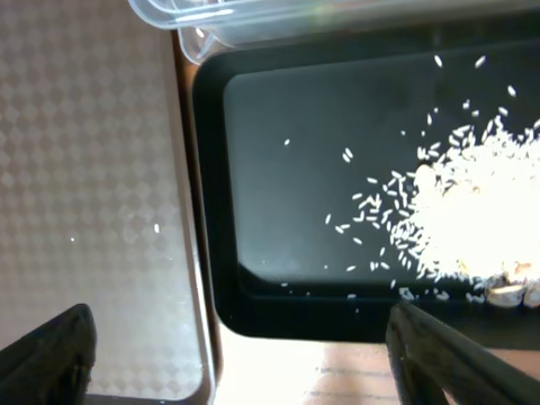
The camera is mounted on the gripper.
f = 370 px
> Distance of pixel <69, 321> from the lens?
3.1 inches
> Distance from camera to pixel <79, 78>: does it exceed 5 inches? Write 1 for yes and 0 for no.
1
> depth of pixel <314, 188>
10.3 inches
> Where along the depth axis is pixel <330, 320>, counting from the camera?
10.3 inches
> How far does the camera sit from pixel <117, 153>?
10.7 inches
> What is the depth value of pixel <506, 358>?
10.9 inches
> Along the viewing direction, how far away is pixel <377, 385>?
11.6 inches
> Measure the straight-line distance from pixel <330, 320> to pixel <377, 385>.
3.2 inches
